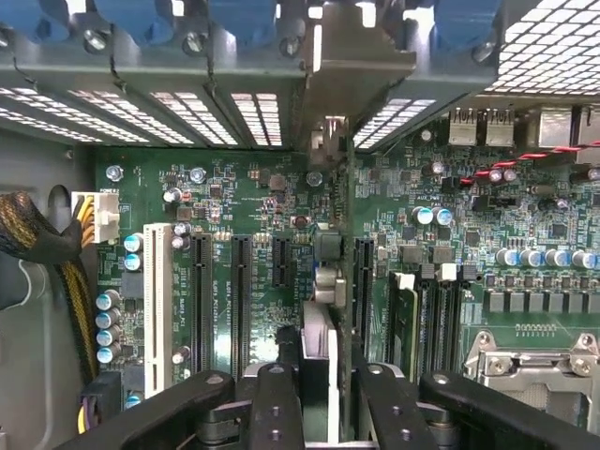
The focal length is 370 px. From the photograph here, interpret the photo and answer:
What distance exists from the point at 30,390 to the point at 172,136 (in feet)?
0.396

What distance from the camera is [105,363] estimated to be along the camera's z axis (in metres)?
0.188

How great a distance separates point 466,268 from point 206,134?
0.133 m

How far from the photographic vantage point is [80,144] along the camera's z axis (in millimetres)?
175

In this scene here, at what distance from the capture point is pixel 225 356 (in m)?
0.191

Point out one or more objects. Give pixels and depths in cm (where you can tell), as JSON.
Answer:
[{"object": "gpu", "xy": [339, 282]}, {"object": "motherboard", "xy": [253, 202], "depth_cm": 18.7}]

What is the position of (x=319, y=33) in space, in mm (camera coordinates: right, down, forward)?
(4, -41, 76)

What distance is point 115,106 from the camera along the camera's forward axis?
0.350 feet

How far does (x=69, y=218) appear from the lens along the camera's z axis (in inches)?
6.91

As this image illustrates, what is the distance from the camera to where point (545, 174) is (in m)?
0.189

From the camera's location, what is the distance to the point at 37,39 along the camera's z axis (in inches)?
2.86

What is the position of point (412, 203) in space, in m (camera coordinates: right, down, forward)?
(0.058, -0.013, 0.189)

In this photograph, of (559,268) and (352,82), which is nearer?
(352,82)

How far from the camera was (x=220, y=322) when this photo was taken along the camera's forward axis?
0.622ft

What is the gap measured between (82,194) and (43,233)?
0.042m

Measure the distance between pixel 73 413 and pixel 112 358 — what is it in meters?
0.031

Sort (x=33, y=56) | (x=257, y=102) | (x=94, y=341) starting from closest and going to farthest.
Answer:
(x=33, y=56) < (x=257, y=102) < (x=94, y=341)

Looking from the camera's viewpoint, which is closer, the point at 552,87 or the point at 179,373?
the point at 552,87
